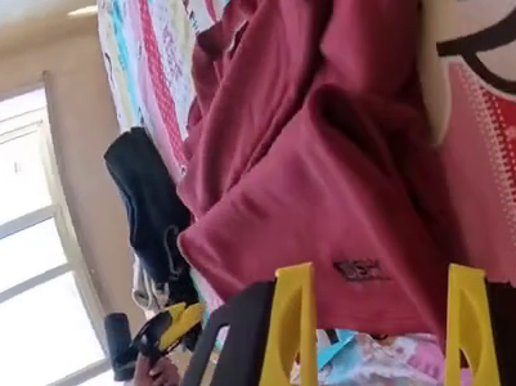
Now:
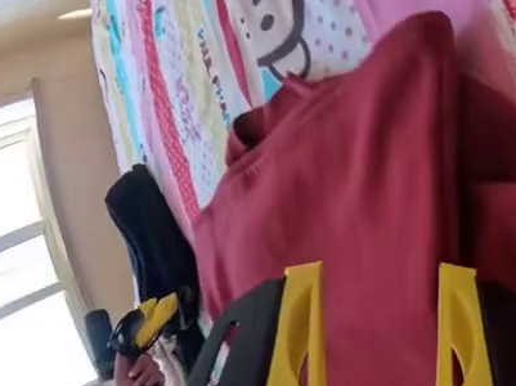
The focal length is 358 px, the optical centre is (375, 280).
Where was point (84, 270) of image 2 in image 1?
[92, 250]
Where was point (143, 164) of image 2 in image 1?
[141, 125]
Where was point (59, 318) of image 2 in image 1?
[69, 298]
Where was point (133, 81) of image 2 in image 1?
[132, 52]
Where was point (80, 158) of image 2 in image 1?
[89, 145]
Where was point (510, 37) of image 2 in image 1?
out of view
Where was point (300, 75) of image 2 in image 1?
out of view
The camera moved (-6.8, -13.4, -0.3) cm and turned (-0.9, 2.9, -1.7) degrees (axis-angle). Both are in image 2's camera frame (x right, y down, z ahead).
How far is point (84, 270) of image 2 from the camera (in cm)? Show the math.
In image 1: (92, 250)
Lens distortion: too large to triangulate
Estimated depth ≈ 108.5 cm
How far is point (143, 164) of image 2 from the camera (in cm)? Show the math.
In image 1: (141, 125)
Lens distortion: too large to triangulate
Estimated depth ≈ 65.6 cm
